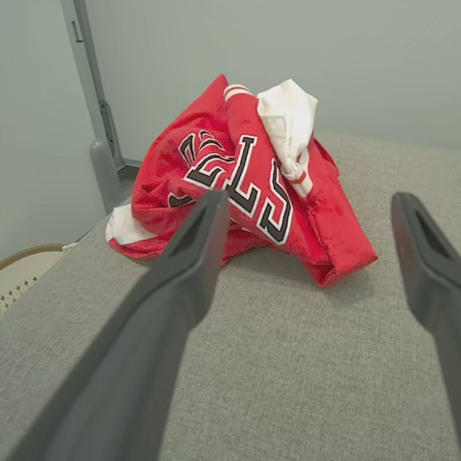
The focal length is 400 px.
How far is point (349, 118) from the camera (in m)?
0.818
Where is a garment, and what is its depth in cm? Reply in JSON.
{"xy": [284, 194], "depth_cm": 28.7}
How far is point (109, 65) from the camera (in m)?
0.918
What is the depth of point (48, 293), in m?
0.304
